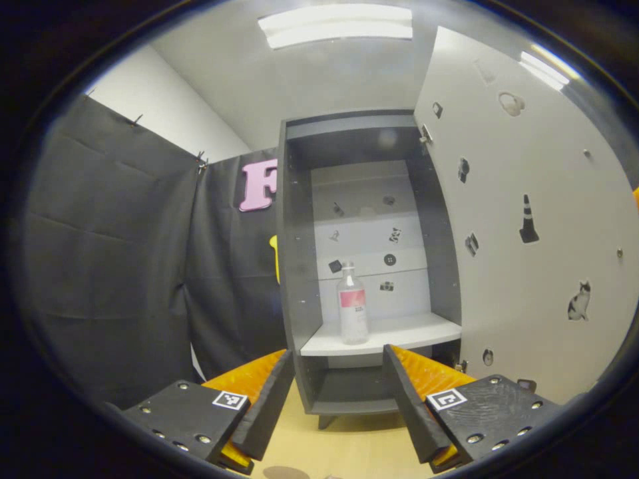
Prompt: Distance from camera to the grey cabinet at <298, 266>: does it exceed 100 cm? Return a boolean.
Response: false

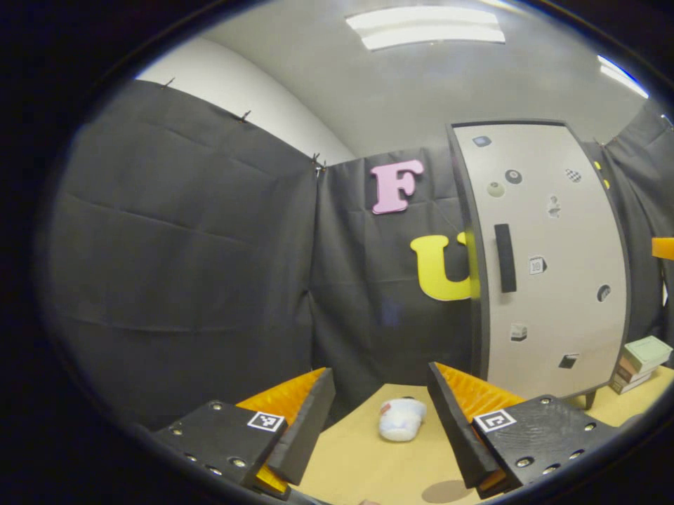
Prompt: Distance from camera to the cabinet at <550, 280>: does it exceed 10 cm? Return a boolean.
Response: true

